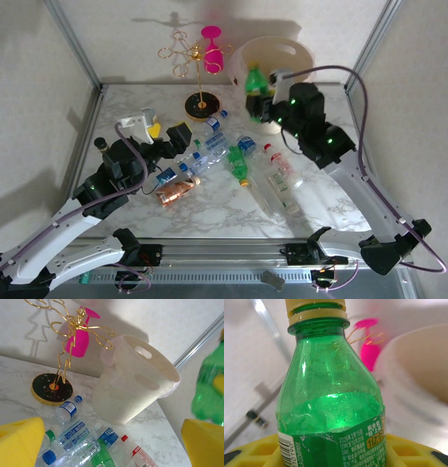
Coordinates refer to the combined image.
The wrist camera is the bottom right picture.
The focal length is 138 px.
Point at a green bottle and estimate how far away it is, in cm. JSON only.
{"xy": [329, 404], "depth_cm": 5.7}
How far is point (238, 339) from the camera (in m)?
0.63
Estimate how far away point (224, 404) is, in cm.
62.2
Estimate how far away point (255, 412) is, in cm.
57.9
